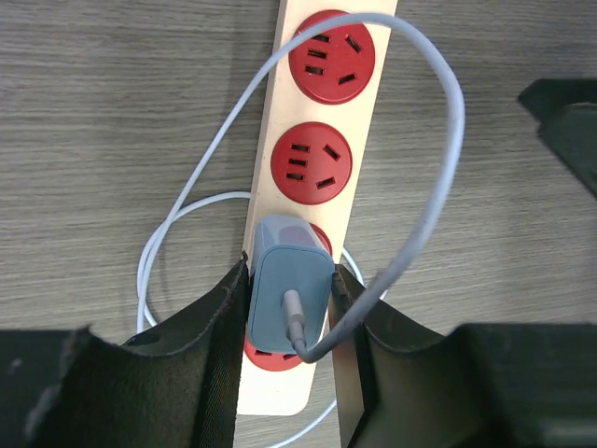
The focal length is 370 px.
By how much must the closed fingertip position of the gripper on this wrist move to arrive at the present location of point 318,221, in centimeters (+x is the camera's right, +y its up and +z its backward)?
(1.2, 2.0, -2.5)

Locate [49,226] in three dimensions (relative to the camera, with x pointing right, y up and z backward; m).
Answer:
(-0.122, 0.000, -0.177)

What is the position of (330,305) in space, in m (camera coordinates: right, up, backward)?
(0.011, -0.029, -0.133)

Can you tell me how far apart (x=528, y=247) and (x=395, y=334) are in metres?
0.21

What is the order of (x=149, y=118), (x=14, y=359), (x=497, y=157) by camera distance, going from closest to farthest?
(x=14, y=359) → (x=149, y=118) → (x=497, y=157)

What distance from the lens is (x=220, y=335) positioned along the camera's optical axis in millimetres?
85

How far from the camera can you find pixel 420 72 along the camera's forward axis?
0.19 metres

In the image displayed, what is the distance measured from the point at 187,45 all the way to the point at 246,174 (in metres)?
0.07

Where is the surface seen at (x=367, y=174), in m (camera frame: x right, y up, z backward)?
(0.038, 0.029, -0.205)

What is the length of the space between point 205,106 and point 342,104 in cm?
6.6

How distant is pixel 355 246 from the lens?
216 millimetres

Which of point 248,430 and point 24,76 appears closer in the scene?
point 24,76

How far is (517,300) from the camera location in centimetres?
25.6

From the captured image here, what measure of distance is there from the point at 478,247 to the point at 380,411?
19.8 cm

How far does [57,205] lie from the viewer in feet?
0.57

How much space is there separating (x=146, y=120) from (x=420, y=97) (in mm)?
142

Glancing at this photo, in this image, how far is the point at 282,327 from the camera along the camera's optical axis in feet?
0.43

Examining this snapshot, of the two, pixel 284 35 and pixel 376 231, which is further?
pixel 376 231

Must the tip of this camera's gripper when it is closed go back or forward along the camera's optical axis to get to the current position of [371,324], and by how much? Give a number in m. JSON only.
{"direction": "back", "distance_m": 0.064}

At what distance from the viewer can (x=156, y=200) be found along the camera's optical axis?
0.18m

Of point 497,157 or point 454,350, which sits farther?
point 497,157

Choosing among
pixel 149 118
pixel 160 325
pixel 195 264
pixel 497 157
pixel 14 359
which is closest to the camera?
pixel 14 359

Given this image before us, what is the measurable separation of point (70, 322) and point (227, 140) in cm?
12.7

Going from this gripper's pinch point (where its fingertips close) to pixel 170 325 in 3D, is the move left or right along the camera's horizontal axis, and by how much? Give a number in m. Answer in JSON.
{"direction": "left", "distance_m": 0.027}

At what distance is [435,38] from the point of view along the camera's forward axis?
19.1cm

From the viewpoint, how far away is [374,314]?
0.305 feet

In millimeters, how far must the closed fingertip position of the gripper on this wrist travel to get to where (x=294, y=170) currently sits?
44
